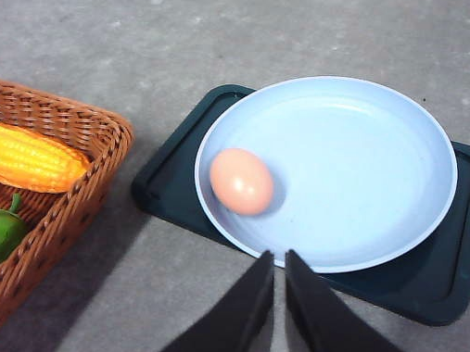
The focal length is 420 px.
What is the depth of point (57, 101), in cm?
33.5
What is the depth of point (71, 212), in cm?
27.2
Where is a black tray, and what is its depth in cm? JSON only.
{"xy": [425, 285], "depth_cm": 28.2}
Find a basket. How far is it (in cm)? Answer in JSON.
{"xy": [58, 218], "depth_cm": 26.4}
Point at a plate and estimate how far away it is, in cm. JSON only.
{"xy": [359, 158], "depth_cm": 34.9}
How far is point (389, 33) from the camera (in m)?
0.490
